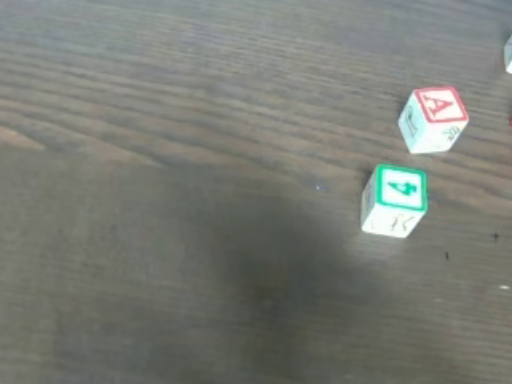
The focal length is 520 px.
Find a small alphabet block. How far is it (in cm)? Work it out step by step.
Location: (433, 118)
Edge pixels: (399, 123), (467, 116)
Size in the image = sqrt((467 - 399)^2 + (123 - 116)^2) = 68 px
Physical size ≈ 4.3 cm
Depth = focal length * physical size / size in the image = 520 * 4.3 / 68 = 32.9 cm
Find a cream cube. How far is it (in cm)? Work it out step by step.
Location: (393, 201)
Edge pixels: (389, 234), (400, 168)
Size in the image = sqrt((400 - 389)^2 + (234 - 168)^2) = 67 px
Physical size ≈ 4.0 cm
Depth = focal length * physical size / size in the image = 520 * 4.0 / 67 = 31.0 cm
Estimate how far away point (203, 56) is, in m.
0.374
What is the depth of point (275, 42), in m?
0.388
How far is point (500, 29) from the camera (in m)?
0.421
